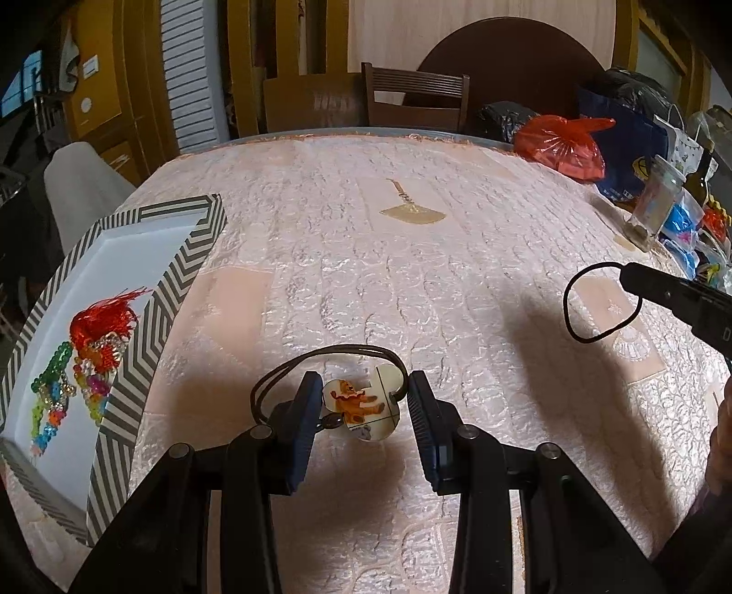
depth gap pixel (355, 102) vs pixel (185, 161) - 0.340 m
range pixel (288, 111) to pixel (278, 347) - 0.966 m
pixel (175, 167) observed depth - 0.428 m
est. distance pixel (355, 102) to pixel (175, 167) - 0.653 m
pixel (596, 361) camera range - 0.174 m
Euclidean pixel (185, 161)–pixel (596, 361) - 0.726 m
